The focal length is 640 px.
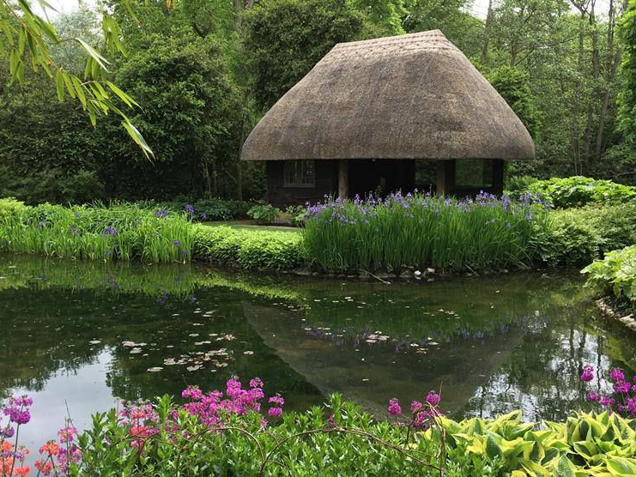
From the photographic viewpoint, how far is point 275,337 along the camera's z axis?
671cm

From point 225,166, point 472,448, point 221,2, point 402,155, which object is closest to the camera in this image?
point 472,448

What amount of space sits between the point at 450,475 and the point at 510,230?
9.18 meters

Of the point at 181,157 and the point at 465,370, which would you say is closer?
the point at 465,370

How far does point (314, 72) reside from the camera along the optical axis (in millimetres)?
17018

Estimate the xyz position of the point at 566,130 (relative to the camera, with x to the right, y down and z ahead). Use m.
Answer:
(10.18, -4.41, 26.33)

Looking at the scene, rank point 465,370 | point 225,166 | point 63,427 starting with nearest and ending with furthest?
point 63,427
point 465,370
point 225,166

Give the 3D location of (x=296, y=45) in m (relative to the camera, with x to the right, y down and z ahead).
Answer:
(-0.66, -5.92, 19.47)

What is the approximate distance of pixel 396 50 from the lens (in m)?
16.2

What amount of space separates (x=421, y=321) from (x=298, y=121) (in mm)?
9501

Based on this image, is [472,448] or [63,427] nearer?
[472,448]

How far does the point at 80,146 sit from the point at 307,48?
7.37m

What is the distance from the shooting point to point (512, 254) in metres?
11.1

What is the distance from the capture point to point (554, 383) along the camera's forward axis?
5206mm

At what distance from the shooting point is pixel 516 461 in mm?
2542

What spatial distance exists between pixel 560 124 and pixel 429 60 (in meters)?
12.8

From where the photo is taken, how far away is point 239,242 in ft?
38.8

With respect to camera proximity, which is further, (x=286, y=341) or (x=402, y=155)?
(x=402, y=155)

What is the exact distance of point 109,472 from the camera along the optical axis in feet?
7.53

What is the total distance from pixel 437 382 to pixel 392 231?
204 inches

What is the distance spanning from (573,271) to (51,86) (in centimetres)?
1482

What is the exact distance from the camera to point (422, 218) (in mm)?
10256

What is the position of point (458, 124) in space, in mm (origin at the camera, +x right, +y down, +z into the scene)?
(3088, -2498, 14066)
